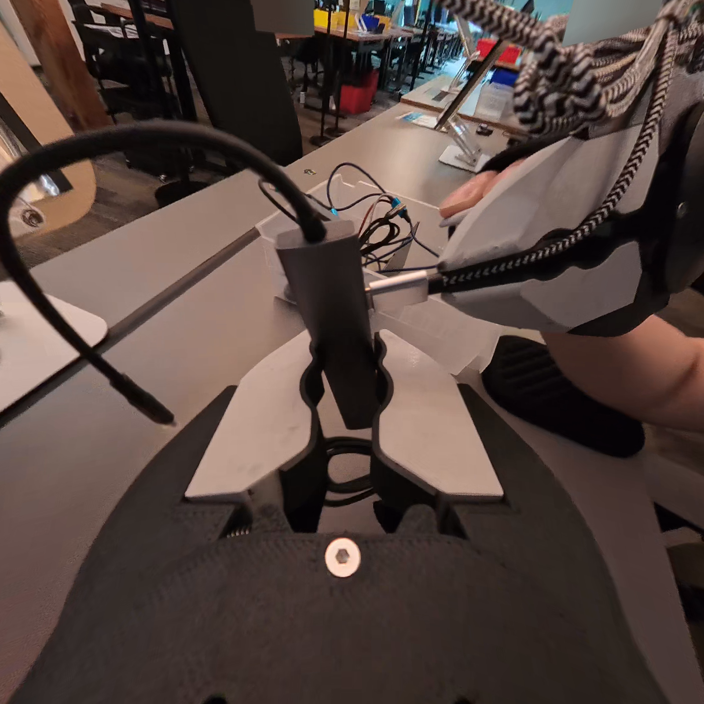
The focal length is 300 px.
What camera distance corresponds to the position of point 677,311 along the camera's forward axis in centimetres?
189.1

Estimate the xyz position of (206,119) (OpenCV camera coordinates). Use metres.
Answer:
(-1.434, -2.294, 2.912)

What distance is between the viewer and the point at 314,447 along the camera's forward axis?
7.3 cm

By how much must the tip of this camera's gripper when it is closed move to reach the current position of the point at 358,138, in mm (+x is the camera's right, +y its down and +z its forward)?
(23, -732, 883)

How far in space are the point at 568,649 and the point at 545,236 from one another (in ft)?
0.32

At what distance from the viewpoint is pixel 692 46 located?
0.10 metres

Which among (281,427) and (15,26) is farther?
(15,26)

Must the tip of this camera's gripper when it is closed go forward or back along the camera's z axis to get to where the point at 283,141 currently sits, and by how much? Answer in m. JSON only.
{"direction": "forward", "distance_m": 0.820}

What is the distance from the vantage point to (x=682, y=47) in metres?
0.10

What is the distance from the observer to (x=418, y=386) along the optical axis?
9.3cm

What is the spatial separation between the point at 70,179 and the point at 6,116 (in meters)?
0.04

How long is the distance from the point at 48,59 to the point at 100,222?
1.28 m

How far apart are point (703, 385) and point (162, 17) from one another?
8.883ft

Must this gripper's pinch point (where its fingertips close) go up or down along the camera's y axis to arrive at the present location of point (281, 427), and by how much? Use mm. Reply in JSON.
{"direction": "down", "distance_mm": 29}

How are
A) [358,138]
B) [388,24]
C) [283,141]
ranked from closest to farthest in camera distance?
[283,141] → [358,138] → [388,24]

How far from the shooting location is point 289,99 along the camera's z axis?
97.5 cm

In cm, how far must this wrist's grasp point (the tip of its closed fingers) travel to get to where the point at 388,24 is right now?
571.6

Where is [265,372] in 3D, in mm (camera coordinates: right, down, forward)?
(-29, 7, 99)

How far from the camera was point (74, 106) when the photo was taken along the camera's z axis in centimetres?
203.5

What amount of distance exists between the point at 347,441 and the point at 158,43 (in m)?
2.46

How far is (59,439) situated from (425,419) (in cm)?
32.4

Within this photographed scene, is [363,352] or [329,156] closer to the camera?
[363,352]

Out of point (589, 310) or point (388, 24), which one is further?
point (388, 24)

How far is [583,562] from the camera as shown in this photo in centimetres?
5.3

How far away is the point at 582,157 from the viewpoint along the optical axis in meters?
0.09

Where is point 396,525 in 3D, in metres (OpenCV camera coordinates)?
(0.037, 0.146, 0.248)

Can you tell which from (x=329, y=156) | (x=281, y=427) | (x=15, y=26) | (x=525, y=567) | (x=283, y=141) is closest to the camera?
(x=525, y=567)
